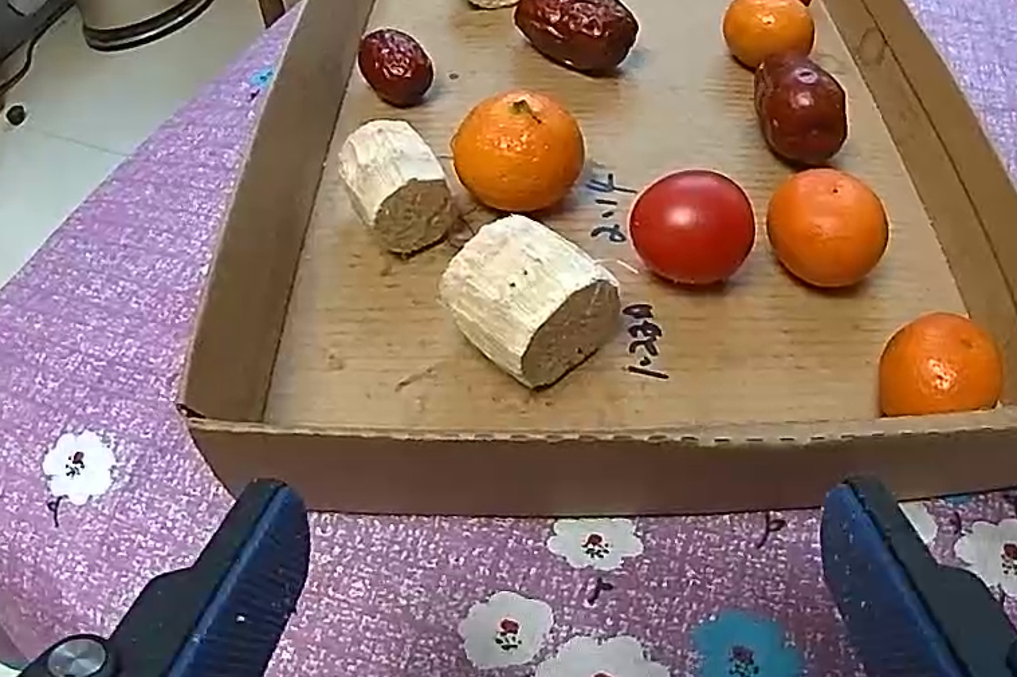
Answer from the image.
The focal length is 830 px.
To grasp the orange at pixel (823, 221), what opening width is needed?
3.4 cm.
